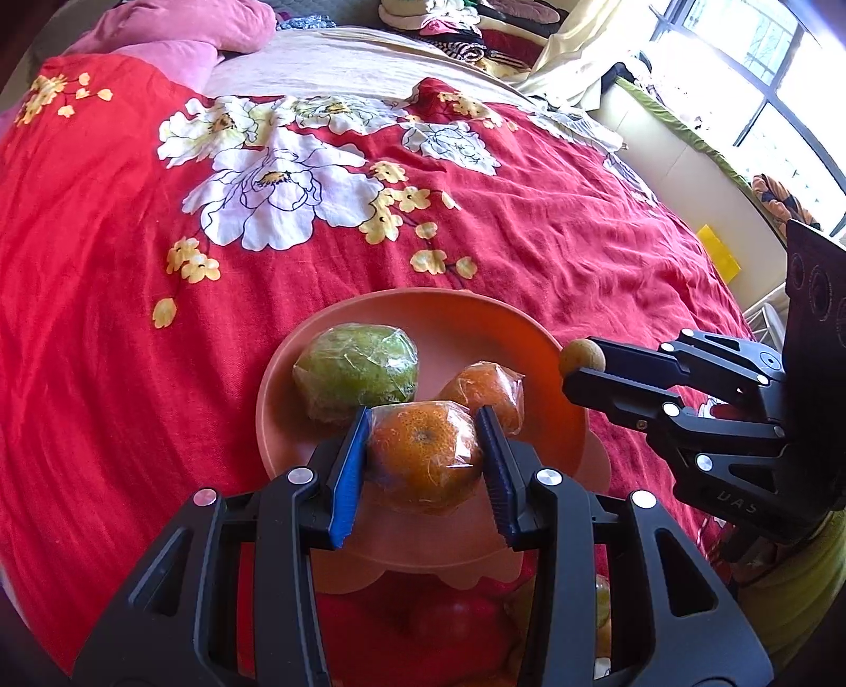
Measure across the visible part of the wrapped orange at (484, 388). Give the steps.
Actual size ≈ 3.3 cm
Edges: (457, 374), (524, 410)
Size in pixels = √((524 - 457)² + (410 - 374)²) = 76 px
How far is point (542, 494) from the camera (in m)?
0.071
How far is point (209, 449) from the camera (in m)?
0.111
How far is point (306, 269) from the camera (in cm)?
17.4
